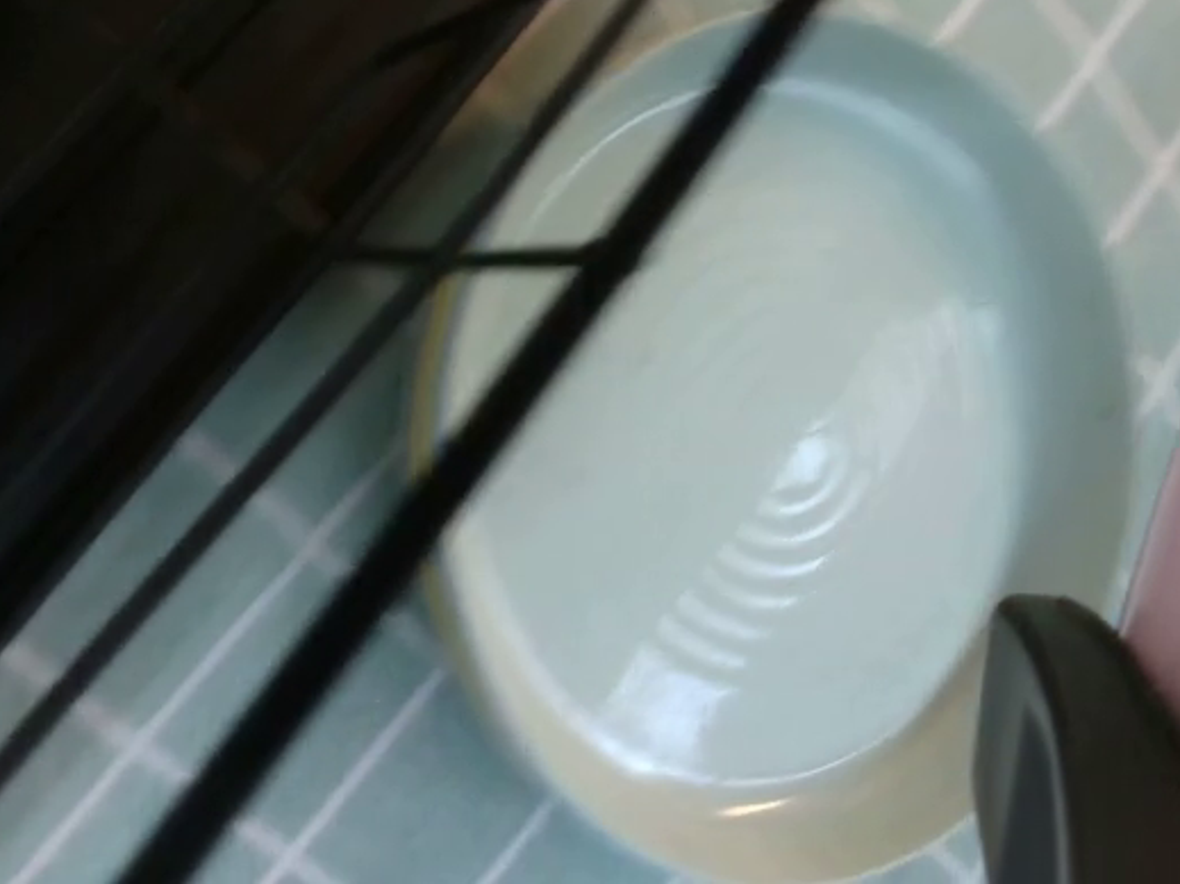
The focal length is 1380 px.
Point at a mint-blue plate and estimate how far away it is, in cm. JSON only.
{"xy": [780, 432], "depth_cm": 30.9}
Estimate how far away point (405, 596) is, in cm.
28.2
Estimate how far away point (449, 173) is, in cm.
28.3
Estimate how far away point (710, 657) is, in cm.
29.9
